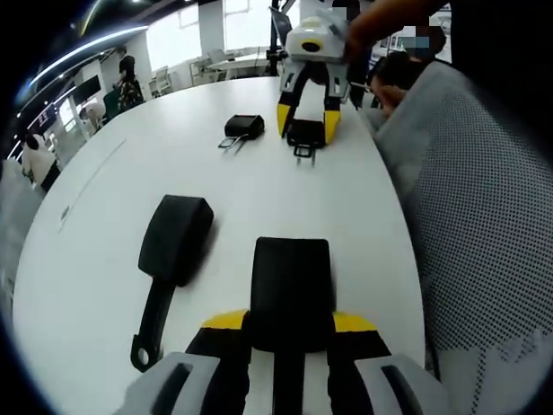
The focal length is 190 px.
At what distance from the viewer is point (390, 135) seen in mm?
240

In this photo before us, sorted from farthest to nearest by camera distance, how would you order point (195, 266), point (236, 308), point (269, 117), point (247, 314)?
1. point (269, 117)
2. point (195, 266)
3. point (236, 308)
4. point (247, 314)

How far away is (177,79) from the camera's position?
3.055 m

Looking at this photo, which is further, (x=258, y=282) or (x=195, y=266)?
(x=195, y=266)

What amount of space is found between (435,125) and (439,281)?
17.3cm

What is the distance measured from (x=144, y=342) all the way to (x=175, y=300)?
1.88 inches

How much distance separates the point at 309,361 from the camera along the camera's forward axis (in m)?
0.093

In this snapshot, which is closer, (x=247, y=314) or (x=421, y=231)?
(x=247, y=314)

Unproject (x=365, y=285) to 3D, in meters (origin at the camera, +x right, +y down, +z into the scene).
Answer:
(0.069, 0.059, 0.126)

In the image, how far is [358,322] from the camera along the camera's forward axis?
0.080m

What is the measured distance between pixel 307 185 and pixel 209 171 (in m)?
0.119

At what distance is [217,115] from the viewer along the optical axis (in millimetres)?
341

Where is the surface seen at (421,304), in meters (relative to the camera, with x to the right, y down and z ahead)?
(0.120, 0.079, 0.108)

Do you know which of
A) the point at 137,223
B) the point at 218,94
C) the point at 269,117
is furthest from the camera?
the point at 218,94

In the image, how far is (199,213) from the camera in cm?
14.3

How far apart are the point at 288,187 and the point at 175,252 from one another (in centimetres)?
12.5

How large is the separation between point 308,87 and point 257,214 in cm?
46.6

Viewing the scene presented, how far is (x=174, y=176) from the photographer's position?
220 mm

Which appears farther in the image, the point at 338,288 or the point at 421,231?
the point at 421,231

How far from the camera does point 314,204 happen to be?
17.9 centimetres

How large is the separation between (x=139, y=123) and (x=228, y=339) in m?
0.608

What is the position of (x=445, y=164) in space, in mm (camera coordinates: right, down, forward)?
(171, -49, 134)

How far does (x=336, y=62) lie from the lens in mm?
204
